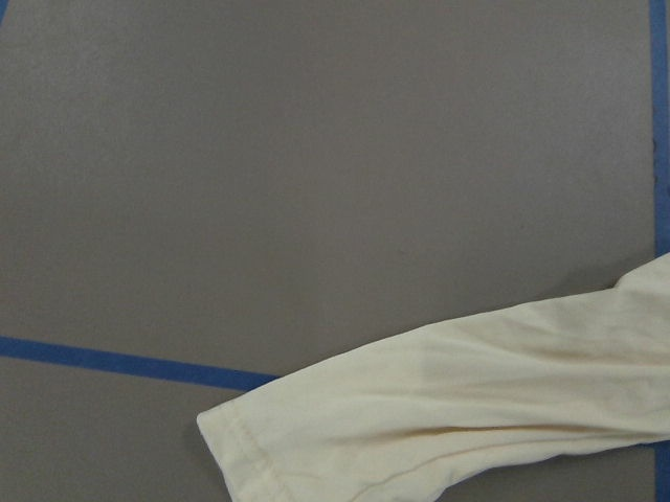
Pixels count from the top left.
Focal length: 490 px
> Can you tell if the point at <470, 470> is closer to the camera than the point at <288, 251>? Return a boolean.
true
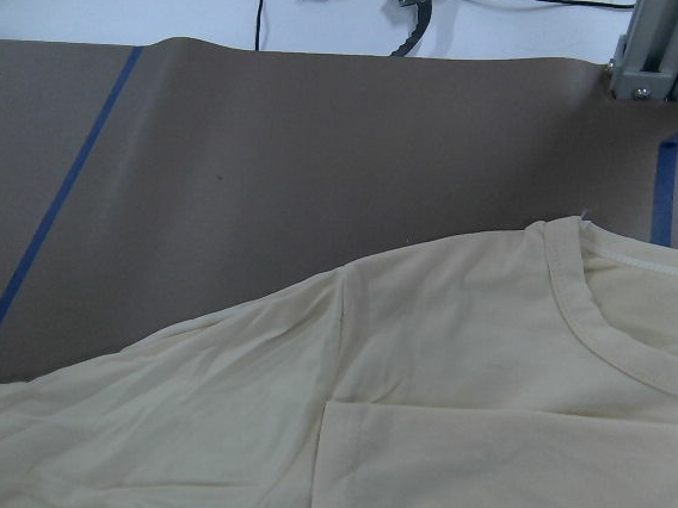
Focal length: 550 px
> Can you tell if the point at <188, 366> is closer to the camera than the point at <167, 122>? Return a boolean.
true
